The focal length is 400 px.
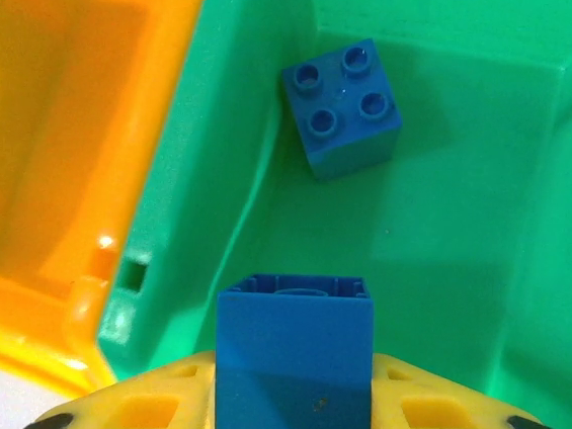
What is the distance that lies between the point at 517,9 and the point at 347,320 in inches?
4.83

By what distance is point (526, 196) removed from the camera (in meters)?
0.148

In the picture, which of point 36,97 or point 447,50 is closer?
point 447,50

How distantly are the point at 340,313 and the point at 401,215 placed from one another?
8.9 centimetres

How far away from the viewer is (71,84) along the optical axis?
7.58 inches

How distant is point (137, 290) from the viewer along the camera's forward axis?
8.9 cm

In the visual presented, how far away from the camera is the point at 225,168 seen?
11.2 cm

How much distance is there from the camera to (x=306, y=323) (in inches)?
3.01

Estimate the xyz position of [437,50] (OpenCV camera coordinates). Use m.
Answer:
(0.062, -0.067, 0.162)

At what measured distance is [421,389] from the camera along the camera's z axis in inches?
2.81

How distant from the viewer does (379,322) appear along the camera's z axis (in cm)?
15.1

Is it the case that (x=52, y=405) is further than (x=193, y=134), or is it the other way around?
(x=52, y=405)

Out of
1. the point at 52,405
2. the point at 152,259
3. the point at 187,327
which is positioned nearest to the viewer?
the point at 152,259

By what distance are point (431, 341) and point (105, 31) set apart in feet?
0.663

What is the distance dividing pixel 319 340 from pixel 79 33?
0.197 metres

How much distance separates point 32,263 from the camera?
181 mm

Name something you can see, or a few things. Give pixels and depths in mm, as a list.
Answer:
- blue brick (295, 365): 76 mm

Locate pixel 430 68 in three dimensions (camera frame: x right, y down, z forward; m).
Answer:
(0.059, -0.060, 0.162)
